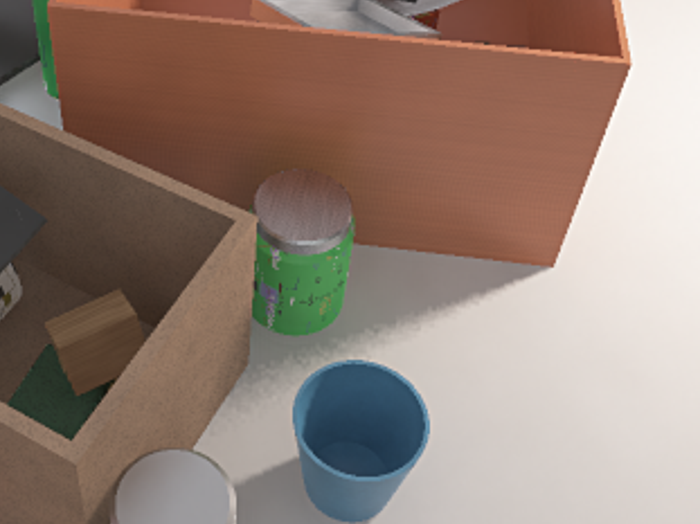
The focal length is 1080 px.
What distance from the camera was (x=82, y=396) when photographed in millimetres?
750

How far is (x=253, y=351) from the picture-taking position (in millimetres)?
831

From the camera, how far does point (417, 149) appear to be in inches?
32.18

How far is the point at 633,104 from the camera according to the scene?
1.049 m

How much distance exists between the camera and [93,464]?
594mm

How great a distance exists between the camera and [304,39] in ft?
2.425

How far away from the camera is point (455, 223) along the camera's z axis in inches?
34.65

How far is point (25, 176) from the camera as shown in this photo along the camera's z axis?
2.496 feet

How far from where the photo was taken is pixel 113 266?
0.792 metres
